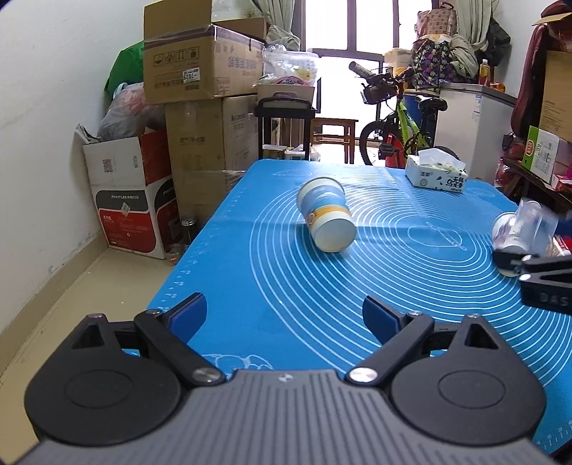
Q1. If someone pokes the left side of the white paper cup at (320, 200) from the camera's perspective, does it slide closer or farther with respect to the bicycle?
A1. Closer.

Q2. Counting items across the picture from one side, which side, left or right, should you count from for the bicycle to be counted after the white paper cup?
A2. Left.

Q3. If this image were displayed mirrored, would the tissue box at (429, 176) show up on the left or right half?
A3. Left.

